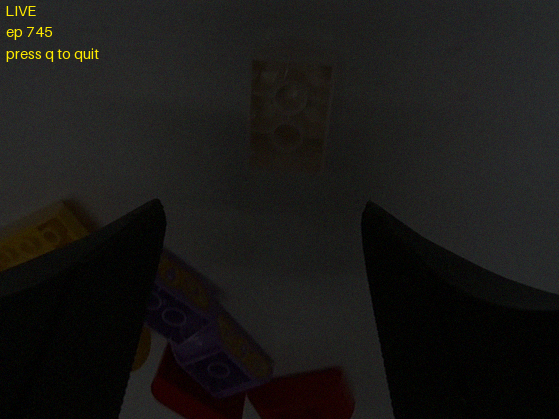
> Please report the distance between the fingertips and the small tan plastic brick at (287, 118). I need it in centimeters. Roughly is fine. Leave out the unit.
4
